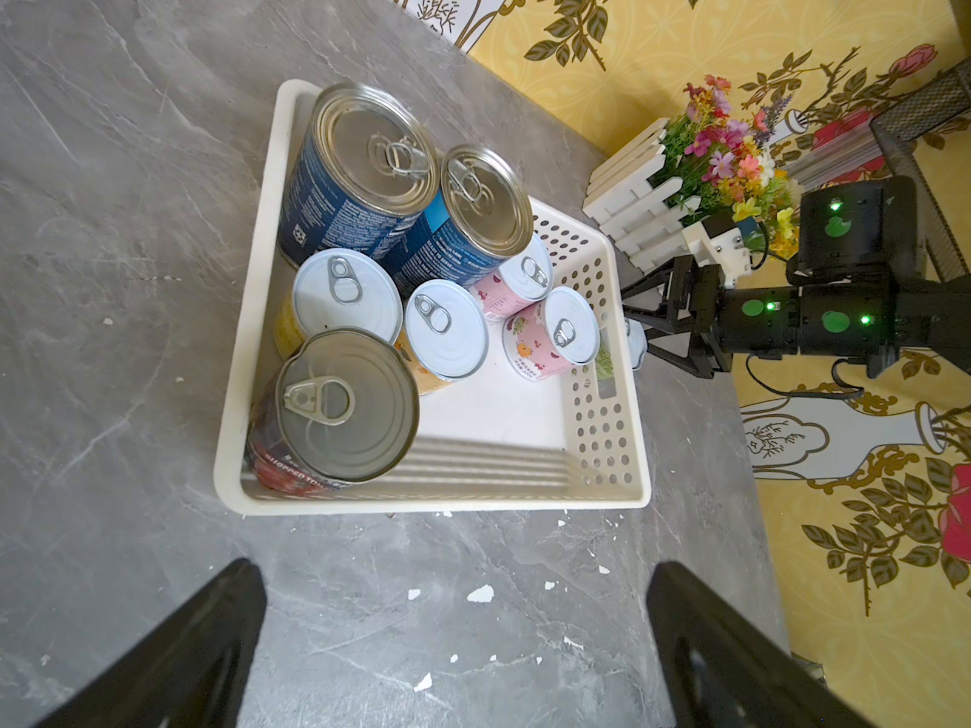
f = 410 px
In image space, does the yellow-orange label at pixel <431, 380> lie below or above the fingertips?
above
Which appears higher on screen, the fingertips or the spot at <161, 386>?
the spot at <161, 386>
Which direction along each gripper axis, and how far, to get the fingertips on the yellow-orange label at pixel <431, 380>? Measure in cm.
left: 1.2, down: 6.7, forward: 20.1
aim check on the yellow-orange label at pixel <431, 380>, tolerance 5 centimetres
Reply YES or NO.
NO
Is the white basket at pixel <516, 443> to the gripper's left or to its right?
right
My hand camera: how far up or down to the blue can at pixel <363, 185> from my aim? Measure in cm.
up: 6.2
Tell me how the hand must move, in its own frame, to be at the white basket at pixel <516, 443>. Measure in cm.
right: 6.7, down: 16.5, forward: 25.5
